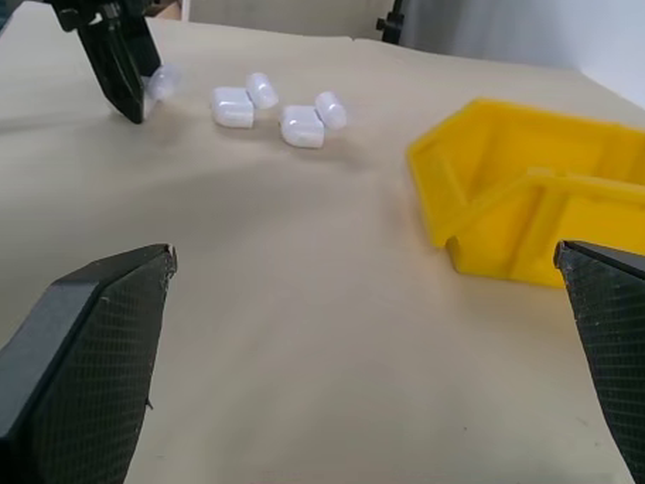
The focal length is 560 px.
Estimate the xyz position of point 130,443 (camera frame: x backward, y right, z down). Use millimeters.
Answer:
(-83, -28, 29)

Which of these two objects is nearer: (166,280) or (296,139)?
(166,280)

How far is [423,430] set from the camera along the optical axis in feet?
0.761

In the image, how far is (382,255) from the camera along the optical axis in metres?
0.338

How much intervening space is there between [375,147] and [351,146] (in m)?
0.022

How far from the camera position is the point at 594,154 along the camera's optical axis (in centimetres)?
39.6

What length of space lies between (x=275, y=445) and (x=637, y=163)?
335 mm

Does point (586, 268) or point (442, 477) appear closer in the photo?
point (586, 268)

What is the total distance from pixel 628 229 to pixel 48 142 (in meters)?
0.368

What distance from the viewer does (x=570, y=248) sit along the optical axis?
3.96 inches

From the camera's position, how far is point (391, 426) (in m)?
0.230

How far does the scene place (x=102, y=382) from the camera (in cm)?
7.3

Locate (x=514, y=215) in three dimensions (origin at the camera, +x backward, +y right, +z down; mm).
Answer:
(-297, 103, -14)

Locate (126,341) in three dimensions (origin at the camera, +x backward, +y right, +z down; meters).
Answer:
(-0.082, -0.028, 0.014)

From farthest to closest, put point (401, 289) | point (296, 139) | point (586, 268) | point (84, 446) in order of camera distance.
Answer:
point (296, 139), point (401, 289), point (586, 268), point (84, 446)

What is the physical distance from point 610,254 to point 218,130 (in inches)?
15.38

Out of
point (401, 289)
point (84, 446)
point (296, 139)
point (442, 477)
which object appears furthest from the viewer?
point (296, 139)

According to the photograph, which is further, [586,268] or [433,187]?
[433,187]

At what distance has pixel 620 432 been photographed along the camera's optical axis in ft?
0.265

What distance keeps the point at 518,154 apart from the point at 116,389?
360 millimetres

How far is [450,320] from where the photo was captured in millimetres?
296

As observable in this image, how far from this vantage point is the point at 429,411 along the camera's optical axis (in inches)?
9.49

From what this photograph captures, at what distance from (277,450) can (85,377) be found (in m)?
0.156
